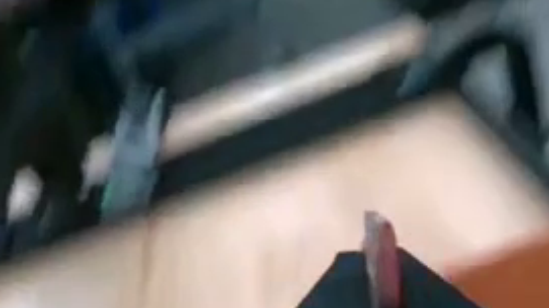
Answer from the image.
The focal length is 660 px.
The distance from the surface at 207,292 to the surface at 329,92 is 25.8 cm.
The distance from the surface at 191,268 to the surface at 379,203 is 15.5 cm.
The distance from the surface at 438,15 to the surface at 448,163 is 223.2 cm.
